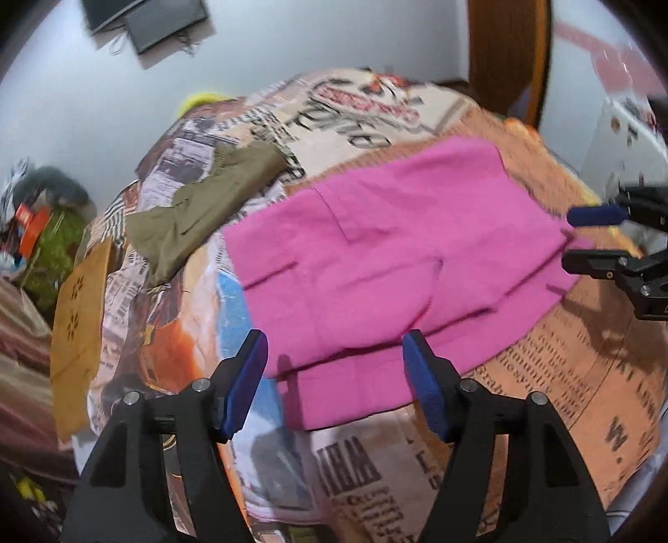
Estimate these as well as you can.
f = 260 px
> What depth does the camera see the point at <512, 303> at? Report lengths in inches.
Around 6.0 in
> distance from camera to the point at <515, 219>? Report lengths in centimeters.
Around 20.9 cm
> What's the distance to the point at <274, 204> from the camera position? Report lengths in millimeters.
Around 227 mm
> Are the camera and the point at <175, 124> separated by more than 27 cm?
Yes
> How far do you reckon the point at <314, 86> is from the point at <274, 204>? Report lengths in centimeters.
Around 48.1 cm
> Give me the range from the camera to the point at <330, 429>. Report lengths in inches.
Around 5.1 in
